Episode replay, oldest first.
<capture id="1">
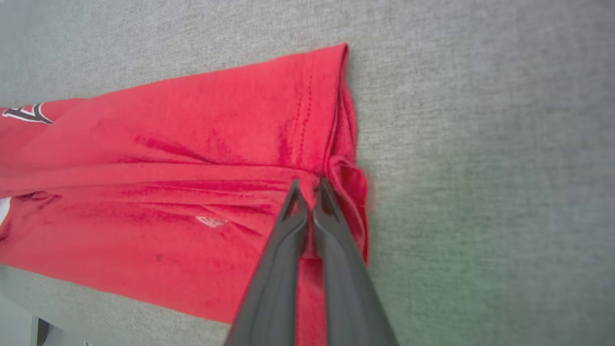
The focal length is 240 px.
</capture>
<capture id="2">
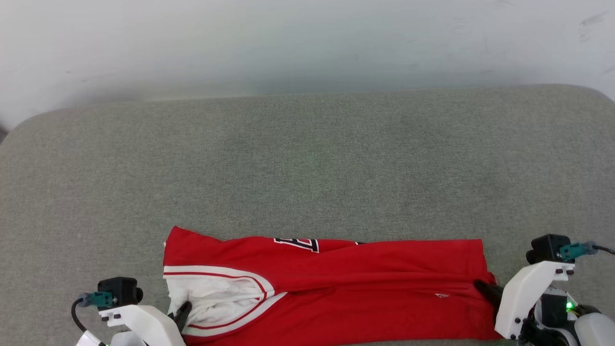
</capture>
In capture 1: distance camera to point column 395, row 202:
10 cm
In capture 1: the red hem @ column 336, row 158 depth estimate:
10 cm
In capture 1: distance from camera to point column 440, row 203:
9 cm
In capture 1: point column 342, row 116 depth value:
10 cm
